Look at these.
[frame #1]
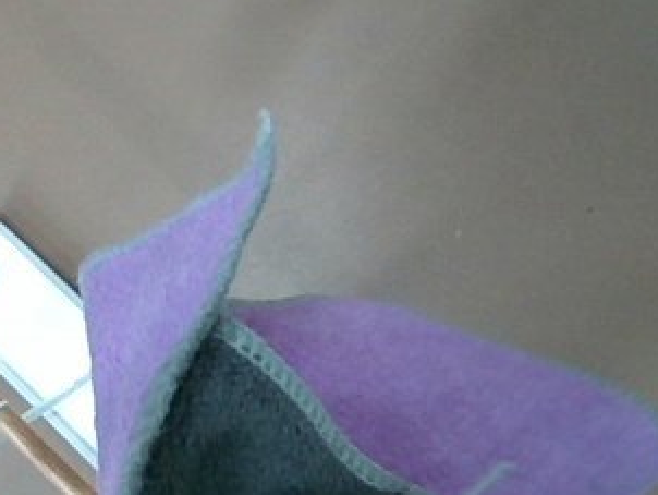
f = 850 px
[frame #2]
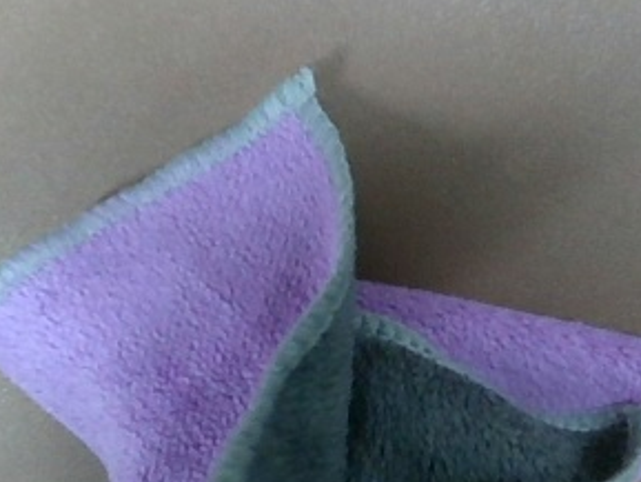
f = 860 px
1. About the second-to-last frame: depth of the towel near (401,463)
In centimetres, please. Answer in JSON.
{"value_cm": 18.8}
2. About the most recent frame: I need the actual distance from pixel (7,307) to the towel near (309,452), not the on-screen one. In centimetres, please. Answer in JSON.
{"value_cm": 7.2}
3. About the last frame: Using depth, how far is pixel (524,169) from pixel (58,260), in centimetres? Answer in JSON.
{"value_cm": 9.7}
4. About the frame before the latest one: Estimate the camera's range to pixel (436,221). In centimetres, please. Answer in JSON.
{"value_cm": 44.2}
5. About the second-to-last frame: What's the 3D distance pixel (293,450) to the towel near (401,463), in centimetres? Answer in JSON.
{"value_cm": 3.5}
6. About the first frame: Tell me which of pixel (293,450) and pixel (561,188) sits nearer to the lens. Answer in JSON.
{"value": "pixel (293,450)"}
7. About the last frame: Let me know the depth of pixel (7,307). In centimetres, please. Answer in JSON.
{"value_cm": 18.4}
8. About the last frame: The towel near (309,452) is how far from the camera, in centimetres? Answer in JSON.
{"value_cm": 15.4}
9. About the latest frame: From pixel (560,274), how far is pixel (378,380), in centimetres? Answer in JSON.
{"value_cm": 4.7}
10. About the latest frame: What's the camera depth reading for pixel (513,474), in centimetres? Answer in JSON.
{"value_cm": 16.4}
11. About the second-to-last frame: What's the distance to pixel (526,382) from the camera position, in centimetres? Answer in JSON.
{"value_cm": 22.0}
